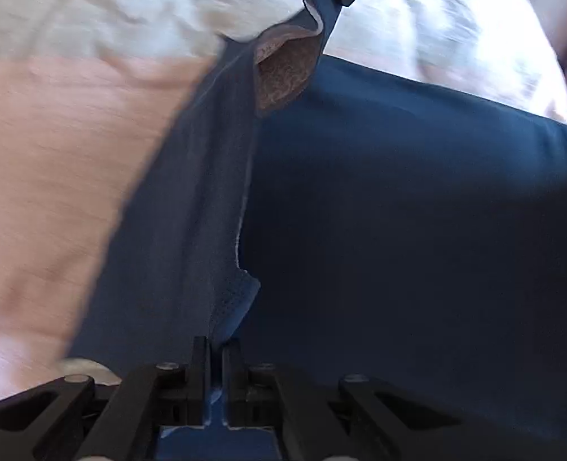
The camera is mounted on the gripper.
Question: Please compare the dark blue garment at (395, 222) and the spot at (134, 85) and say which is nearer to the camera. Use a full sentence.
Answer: The nearer to the camera, of the dark blue garment at (395, 222) and the spot at (134, 85), is the dark blue garment at (395, 222).

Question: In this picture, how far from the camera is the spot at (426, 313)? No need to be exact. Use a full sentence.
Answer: The photo places the spot at (426, 313) at a depth of 27 cm.

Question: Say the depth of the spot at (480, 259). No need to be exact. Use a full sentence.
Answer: In this image, the depth of the spot at (480, 259) is roughly 28 cm.

